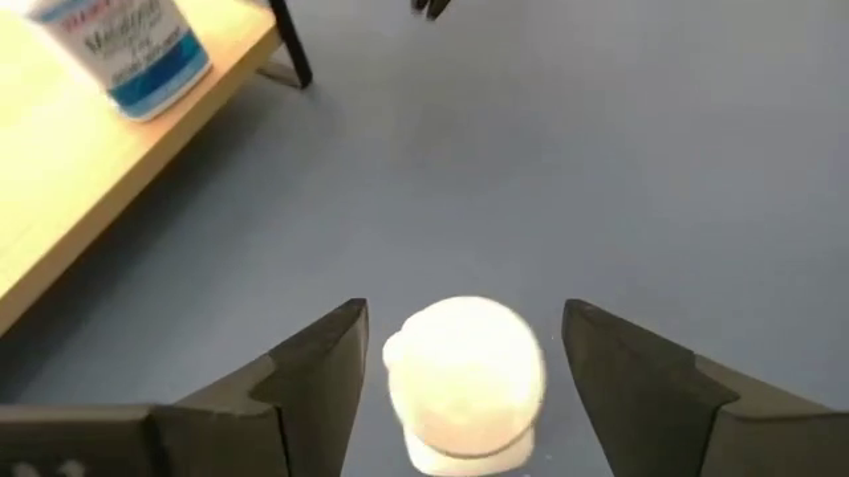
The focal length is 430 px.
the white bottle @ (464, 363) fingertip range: 1.5 centimetres
